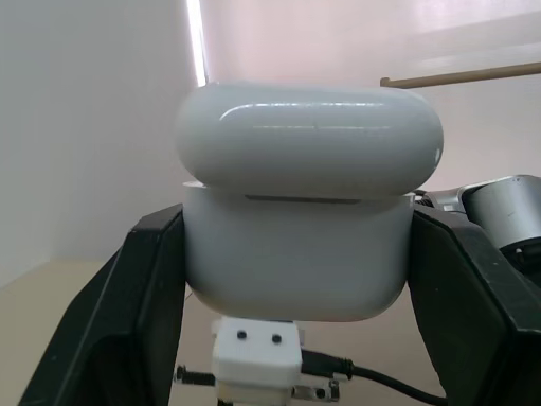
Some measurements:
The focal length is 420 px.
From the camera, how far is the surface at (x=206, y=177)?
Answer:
around 7.8 cm
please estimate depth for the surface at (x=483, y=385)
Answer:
around 6.6 cm
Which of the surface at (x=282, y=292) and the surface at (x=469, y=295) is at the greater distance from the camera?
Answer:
the surface at (x=282, y=292)
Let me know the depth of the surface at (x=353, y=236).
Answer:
around 8.5 cm
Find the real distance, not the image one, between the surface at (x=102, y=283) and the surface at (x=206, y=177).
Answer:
around 2.6 cm
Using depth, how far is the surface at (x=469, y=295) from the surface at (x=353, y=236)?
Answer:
around 2.4 cm
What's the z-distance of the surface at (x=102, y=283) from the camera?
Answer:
around 6.7 cm
